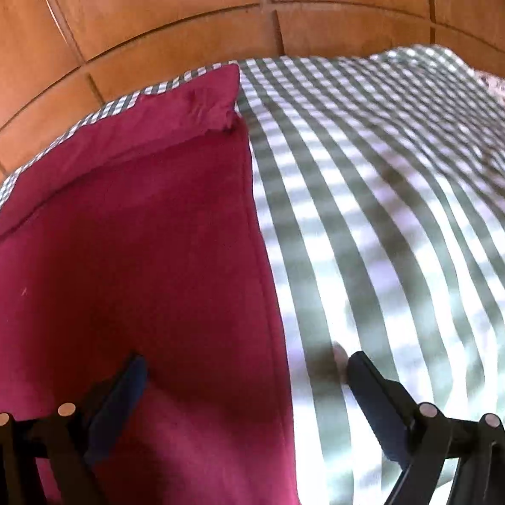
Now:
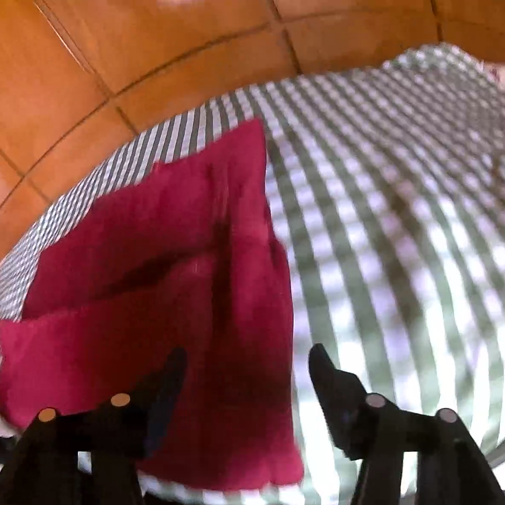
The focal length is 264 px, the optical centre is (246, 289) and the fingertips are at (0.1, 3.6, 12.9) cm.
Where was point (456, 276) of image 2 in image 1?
[459, 255]
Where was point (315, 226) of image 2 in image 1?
[297, 190]
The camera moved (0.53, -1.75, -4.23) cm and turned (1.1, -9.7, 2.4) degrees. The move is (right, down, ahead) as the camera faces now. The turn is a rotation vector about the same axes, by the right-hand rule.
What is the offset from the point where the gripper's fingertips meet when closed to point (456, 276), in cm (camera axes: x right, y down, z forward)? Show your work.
In image 1: (459, 255)
Lens distortion: too large to triangulate
Estimated depth ≈ 14.7 cm
Right of the camera ≈ 15.2 cm
Down from the camera ≈ -0.9 cm
From the fingertips = (right, down, depth) - fingertips = (15.2, -0.9, 14.7) - (0.1, 3.6, 12.9) = (15.1, -4.5, 1.8) cm
Between the fingers? no
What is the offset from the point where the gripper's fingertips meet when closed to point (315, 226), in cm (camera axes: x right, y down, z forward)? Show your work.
In image 1: (297, 190)
Lens distortion: too large to triangulate
Estimated depth ≈ 21.4 cm
Right of the camera ≈ 5.8 cm
Down from the camera ≈ -5.3 cm
From the fingertips = (right, down, depth) - fingertips = (5.8, -5.3, 21.4) - (0.1, 3.6, 12.9) = (5.7, -8.9, 8.5) cm
Between the fingers? no
